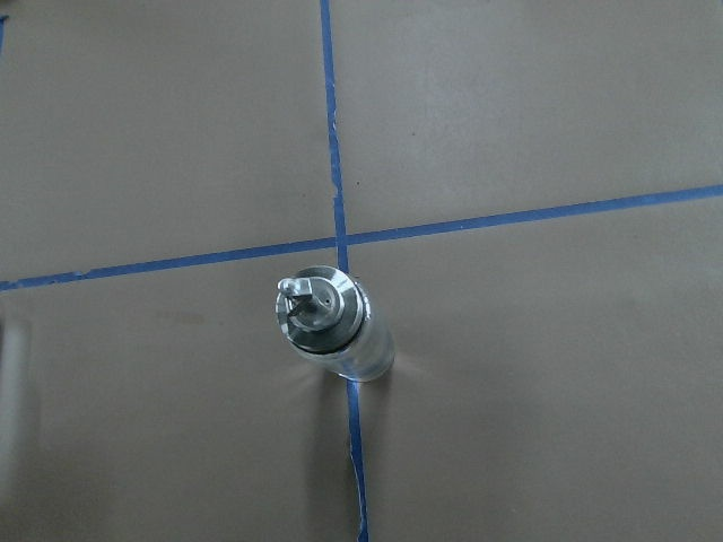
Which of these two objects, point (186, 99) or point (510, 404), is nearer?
point (510, 404)

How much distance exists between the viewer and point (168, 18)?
0.599 metres

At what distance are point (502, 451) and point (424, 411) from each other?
0.229 feet

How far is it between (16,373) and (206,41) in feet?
1.304

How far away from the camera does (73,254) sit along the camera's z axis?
0.531m

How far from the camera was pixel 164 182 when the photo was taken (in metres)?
0.540

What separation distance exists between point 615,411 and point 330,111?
1.260 ft

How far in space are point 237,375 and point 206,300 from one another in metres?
0.079

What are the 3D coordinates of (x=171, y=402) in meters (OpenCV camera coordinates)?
(-0.174, 0.121, 0.474)

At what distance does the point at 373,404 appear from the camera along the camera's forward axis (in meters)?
0.451

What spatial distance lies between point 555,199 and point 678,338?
156 millimetres

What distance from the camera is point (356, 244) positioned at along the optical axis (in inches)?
19.47

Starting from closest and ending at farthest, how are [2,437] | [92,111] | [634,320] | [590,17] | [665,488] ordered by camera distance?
[665,488] < [634,320] < [2,437] < [590,17] < [92,111]

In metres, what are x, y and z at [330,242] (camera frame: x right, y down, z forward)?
(-0.031, -0.026, 0.498)

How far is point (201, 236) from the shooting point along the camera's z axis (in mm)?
518

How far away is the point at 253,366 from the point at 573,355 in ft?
0.916

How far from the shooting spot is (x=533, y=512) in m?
0.413

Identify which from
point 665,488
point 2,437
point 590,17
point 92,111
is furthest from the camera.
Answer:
point 92,111

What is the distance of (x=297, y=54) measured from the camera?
0.562 m

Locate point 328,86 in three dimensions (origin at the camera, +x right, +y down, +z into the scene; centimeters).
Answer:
(-3.6, -19.1, 54.6)

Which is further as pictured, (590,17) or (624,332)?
(590,17)

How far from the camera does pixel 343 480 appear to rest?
1.434 ft
